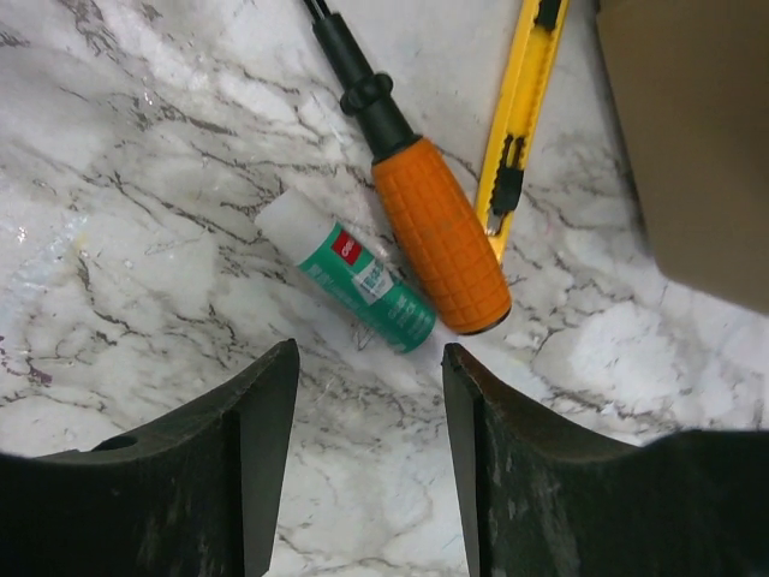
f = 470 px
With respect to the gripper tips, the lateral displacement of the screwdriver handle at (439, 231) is 21mm right.
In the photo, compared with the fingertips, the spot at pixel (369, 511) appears lower.
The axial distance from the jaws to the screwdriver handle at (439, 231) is 24mm.
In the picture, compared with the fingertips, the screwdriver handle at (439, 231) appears higher.
